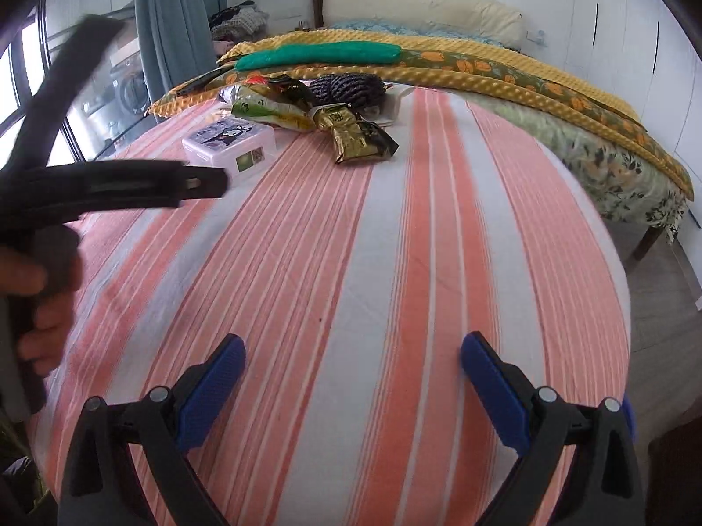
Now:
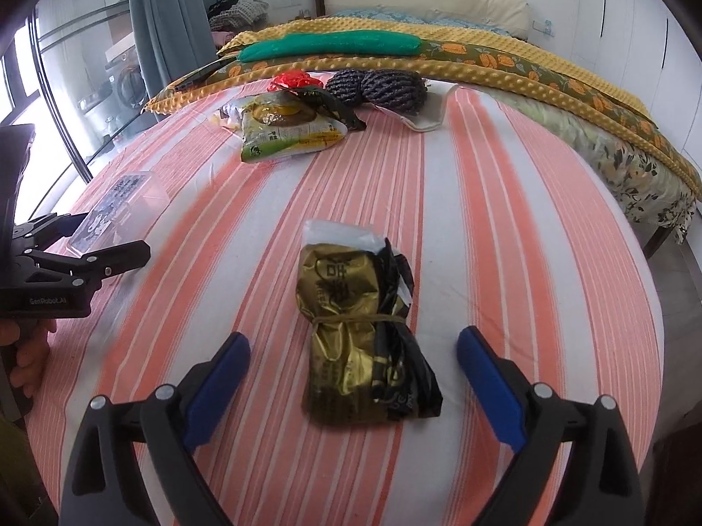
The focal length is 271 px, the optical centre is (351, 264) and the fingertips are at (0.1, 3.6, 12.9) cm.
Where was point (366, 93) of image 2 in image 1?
[333, 93]
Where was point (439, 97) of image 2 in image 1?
[393, 96]
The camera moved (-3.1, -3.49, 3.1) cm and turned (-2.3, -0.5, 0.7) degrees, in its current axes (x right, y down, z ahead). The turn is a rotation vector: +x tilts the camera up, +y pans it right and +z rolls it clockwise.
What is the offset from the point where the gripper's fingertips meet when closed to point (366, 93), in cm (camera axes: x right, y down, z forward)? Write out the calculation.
Match in image 1: (333, 93)
Lens distortion: too large to triangulate
Estimated depth: about 22.1 cm
Right of the camera: about 1.5 cm
Down from the camera: about -16.4 cm
Offset = (right, down, depth) - fingertips = (1.5, -16.4, 22.1) - (0.1, 3.6, 12.9) = (1.4, -20.0, 9.2) cm
If I closed now, would that point be between the fingertips? no
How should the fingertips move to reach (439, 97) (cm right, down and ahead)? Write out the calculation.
Match in image 1: (393, 96)
Lens distortion: too large to triangulate
Estimated depth: about 20.4 cm
Right of the camera: about 8.0 cm
Down from the camera: about -15.3 cm
Offset = (right, down, depth) - fingertips = (8.0, -15.3, 20.4) - (0.1, 3.6, 12.9) = (7.9, -18.9, 7.5) cm
If I closed now, would that point be between the fingertips? no
